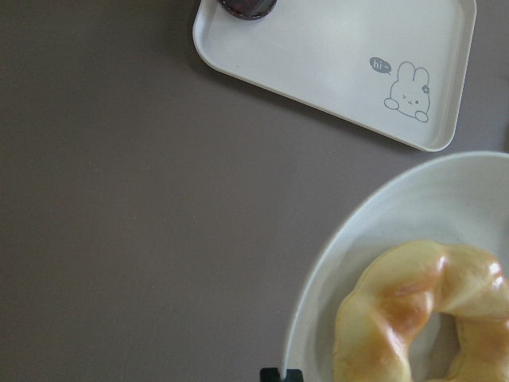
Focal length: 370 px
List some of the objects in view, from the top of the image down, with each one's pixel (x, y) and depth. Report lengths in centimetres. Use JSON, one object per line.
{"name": "white rectangular tray", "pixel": [396, 69], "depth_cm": 41.7}
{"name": "bread ring", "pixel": [376, 325], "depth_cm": 15.3}

